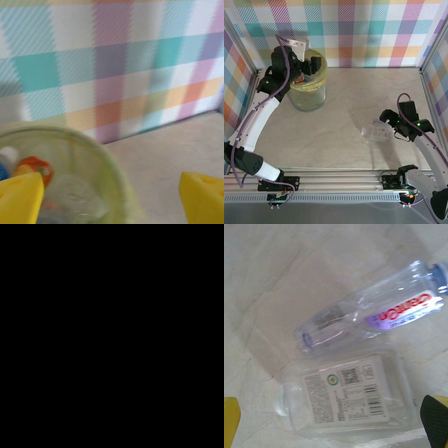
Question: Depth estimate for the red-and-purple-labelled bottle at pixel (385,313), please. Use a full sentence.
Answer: From the viewpoint of this photo, the red-and-purple-labelled bottle at pixel (385,313) is 6.9 inches away.

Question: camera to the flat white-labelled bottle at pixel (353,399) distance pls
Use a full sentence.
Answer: The camera depth at the flat white-labelled bottle at pixel (353,399) is 7.4 inches.

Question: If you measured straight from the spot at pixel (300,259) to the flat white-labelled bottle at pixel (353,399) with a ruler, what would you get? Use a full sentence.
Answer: A straight line from the spot at pixel (300,259) to the flat white-labelled bottle at pixel (353,399) would be 8.2 inches long.

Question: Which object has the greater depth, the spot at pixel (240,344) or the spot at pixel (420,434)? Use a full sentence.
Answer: Out of the spot at pixel (240,344) and the spot at pixel (420,434), the one further from the camera is the spot at pixel (240,344).

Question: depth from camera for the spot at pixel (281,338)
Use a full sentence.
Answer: The spot at pixel (281,338) has a depth from the camera of 11.1 inches.

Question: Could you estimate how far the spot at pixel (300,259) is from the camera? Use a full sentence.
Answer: Along the camera's viewing axis, the spot at pixel (300,259) is 10.6 inches out.

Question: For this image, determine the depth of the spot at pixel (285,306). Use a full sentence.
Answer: Measured from the camera, the spot at pixel (285,306) is 11.0 inches away.

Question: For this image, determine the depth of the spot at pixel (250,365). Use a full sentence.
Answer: The camera depth at the spot at pixel (250,365) is 11.9 inches.

